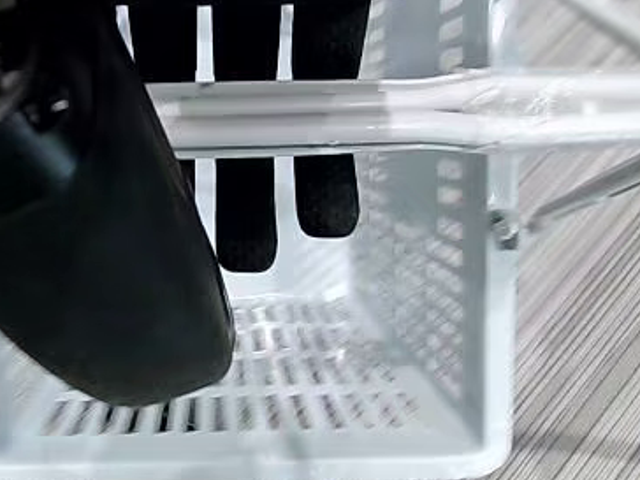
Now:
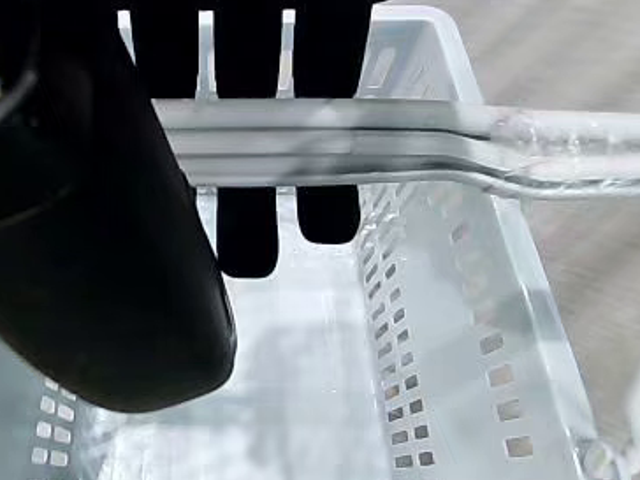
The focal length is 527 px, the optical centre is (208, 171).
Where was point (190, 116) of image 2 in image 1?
moved
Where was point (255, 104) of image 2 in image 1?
moved
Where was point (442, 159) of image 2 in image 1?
moved
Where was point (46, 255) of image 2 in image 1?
on the gripper
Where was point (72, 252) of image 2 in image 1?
on the gripper
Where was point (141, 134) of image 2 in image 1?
on the gripper
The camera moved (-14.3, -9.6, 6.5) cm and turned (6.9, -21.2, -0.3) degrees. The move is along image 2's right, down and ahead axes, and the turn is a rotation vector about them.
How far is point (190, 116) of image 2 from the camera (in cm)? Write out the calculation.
In image 1: it moved, so can't triangulate
Depth ≈ 10.5 cm
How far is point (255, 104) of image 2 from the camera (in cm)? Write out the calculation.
In image 1: it moved, so can't triangulate
Depth ≈ 10.6 cm
